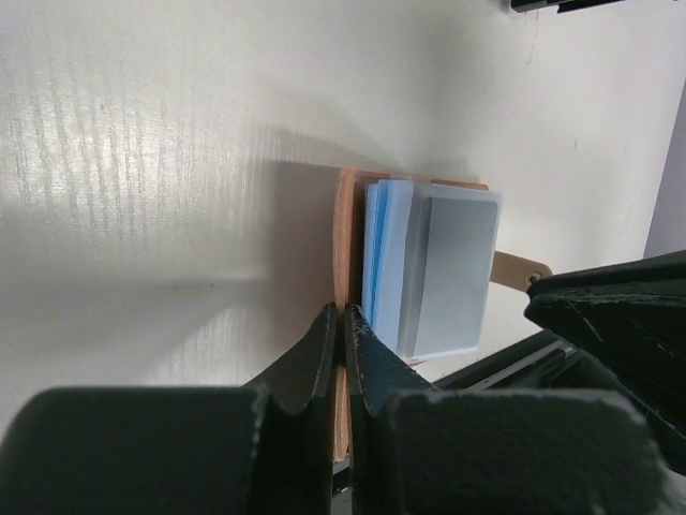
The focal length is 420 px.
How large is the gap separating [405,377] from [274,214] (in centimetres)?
9.4

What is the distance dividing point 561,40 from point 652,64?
0.742 feet

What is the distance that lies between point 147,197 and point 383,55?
0.116 m

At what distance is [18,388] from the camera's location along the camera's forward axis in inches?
4.57

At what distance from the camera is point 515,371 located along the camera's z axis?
34.8 cm

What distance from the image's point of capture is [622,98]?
399 millimetres

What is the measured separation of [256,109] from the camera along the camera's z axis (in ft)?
0.483

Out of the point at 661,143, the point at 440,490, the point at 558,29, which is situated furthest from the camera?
the point at 661,143

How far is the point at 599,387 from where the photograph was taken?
41.5cm

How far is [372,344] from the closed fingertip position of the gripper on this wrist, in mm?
44

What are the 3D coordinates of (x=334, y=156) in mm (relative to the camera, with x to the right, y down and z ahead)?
(-7, -44, 176)

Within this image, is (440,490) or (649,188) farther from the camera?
(649,188)

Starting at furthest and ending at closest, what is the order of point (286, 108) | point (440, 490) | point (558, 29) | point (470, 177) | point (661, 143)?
point (661, 143), point (558, 29), point (470, 177), point (286, 108), point (440, 490)

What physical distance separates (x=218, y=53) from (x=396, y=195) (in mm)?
72

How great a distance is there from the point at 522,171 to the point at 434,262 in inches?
6.41

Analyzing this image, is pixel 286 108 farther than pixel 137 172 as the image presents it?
Yes

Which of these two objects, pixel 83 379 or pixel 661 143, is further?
pixel 661 143

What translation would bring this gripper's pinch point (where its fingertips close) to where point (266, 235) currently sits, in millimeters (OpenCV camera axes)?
(-30, -28, 11)

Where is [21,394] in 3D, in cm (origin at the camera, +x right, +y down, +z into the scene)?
(-9.1, 3.6, 11.7)

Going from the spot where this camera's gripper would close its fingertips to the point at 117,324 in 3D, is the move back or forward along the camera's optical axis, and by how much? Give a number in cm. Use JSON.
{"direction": "back", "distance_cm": 1.9}

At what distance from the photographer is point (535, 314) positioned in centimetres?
18.3

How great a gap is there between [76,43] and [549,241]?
33.6 centimetres

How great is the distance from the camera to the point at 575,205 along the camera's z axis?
37.2cm

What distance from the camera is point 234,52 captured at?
13.7cm

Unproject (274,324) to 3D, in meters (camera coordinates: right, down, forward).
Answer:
(-0.031, 0.024, 0.173)

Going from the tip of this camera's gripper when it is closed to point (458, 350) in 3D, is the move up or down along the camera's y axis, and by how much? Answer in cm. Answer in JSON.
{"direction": "down", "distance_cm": 2.2}

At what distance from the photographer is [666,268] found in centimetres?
16.0
